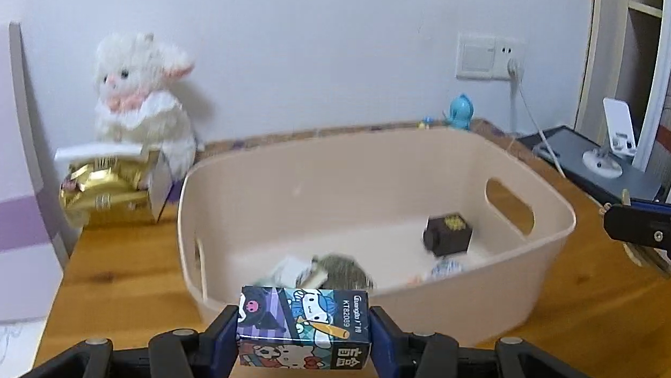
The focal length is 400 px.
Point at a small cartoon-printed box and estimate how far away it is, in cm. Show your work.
Location: (303, 328)
Endpoints: (302, 369), (306, 287)
Span in the image = sqrt((306 - 302)^2 + (369 - 287)^2) = 82 px
True span ≈ 3.0 cm
Distance from the camera = focal length * true span / span in the image = 400 * 3.0 / 82 = 14.6 cm
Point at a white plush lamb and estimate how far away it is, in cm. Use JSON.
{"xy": [143, 104], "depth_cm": 50.7}
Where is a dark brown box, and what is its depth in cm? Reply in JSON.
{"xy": [448, 234], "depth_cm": 38.9}
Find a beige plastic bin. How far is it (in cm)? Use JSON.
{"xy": [545, 265], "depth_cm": 25.3}
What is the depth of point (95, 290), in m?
0.382
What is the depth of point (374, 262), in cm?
40.2
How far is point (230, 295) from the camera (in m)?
0.367
